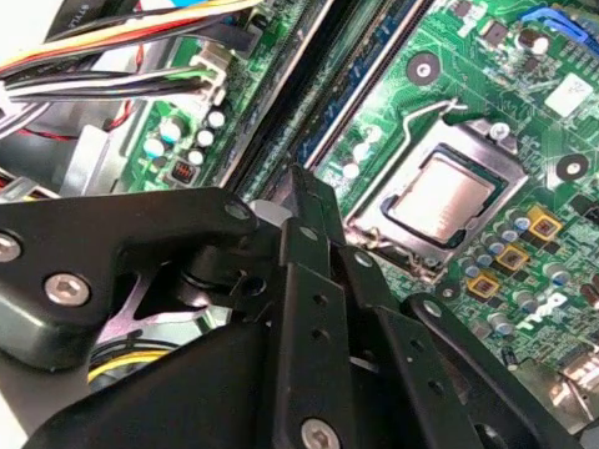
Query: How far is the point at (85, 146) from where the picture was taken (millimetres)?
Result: Roughly 202mm.
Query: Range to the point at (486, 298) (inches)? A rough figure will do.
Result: Roughly 9in.
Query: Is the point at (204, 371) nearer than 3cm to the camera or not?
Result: No.
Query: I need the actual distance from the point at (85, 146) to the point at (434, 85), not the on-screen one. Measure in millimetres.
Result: Roughly 142mm.
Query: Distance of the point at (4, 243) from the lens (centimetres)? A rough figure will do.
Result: Roughly 7cm.
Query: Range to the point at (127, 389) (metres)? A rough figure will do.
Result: Roughly 0.07m.
